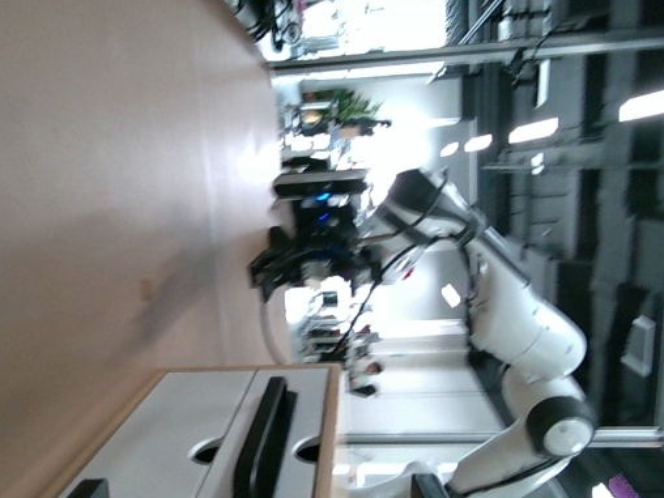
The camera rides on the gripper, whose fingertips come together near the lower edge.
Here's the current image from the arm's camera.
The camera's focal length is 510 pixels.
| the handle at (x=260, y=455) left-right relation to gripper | left |
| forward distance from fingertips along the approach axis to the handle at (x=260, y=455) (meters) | 0.178 |
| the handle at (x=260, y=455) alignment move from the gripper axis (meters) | 0.014 left and 0.064 down |
